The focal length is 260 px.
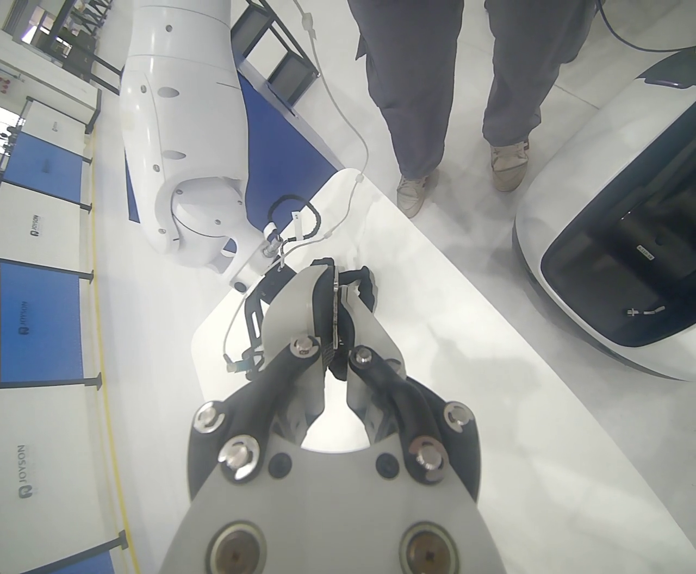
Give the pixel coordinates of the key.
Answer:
(338,366)

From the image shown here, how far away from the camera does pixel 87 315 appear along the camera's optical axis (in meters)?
2.914

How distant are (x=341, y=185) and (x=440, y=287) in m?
0.265

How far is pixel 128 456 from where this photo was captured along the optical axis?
2.056 metres

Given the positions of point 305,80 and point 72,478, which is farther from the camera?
point 72,478

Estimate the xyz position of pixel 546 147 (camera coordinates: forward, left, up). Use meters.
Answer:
(0.863, -0.729, 0.489)

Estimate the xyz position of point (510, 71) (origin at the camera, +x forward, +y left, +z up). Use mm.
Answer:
(568, -405, 507)

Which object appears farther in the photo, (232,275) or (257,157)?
(257,157)

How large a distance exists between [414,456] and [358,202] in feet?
1.458

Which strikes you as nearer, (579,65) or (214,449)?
(214,449)

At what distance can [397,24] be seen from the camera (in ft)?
1.406

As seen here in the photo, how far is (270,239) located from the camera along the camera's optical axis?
308 millimetres

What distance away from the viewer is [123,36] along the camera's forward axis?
12.220 feet

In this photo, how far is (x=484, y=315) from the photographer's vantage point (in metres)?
0.329

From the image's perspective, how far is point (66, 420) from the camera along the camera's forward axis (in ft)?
7.249

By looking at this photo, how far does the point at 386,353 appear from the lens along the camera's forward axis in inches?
3.87

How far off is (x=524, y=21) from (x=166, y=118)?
612mm

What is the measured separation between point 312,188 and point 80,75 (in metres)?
7.437
